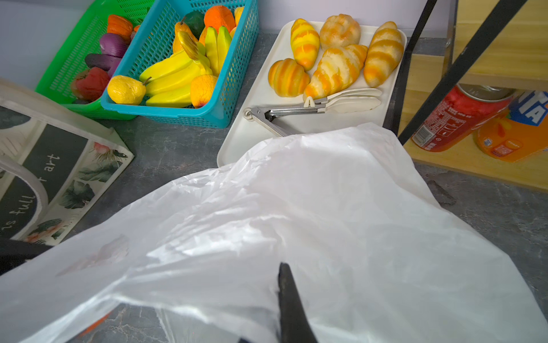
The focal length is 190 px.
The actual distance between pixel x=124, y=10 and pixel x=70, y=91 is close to 274 mm.
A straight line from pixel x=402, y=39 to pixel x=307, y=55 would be 175 mm long.
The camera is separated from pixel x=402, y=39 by 358 mm.
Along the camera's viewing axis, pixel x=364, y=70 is 359 mm out.
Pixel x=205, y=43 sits 379 mm from the camera.
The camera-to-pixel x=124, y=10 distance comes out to 577 mm.
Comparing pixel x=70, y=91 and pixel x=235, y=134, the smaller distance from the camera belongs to pixel x=235, y=134.
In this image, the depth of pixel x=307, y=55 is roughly 392 mm.
